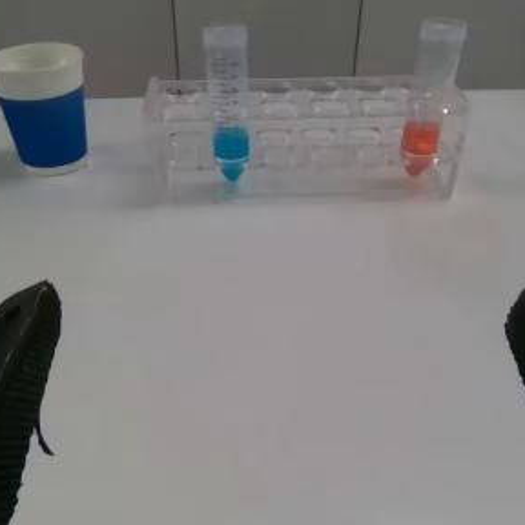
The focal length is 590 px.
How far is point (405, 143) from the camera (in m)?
0.445
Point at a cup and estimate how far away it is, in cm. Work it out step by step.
Pixel: (46, 139)
Edges: (33, 44), (38, 173)
Apparent size = √((38 − 33)² + (173 − 44)²) = 129 px
Physical size ≈ 10.7 cm
Depth = focal length × physical size ÷ apparent size = 590 × 10.7 ÷ 129 = 48.9 cm
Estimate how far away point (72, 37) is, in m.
1.173
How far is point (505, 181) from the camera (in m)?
0.481
